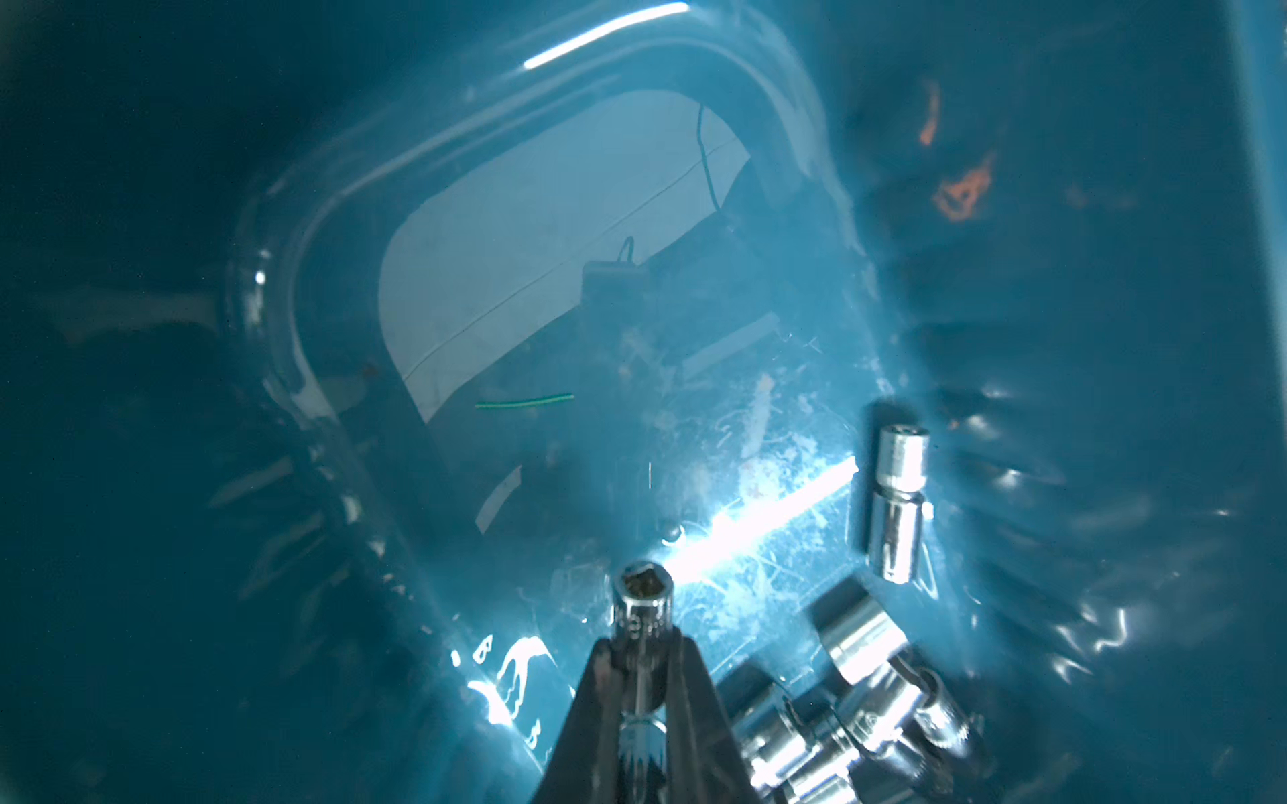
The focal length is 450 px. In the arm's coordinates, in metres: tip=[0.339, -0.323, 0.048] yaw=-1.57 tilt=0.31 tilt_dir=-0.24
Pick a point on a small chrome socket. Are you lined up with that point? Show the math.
Small chrome socket: at (643, 603)
Going straight down, the gripper lands at: (643, 655)
Offset right in the picture ≈ -0.001 m
Offset up in the picture ≈ 0.016 m
Picture right, in the arm's axes = (cos(yaw), sin(yaw)) = (cos(-1.57), sin(-1.57)) = (0.001, -1.000)
Picture up, in the arm's axes = (-sin(yaw), cos(yaw)) = (1.000, 0.001)
Move = offset right * picture right + offset up * picture up = -0.001 * (0.001, -1.000) + 0.016 * (1.000, 0.001) = (0.016, 0.001) m
Target = tip + move = (0.339, -0.323) + (0.016, 0.001) = (0.355, -0.322) m
Length of the move = sqrt(0.016^2 + 0.001^2) = 0.016 m
Lined up (within 0.02 m)? 0.016 < 0.02, so yes
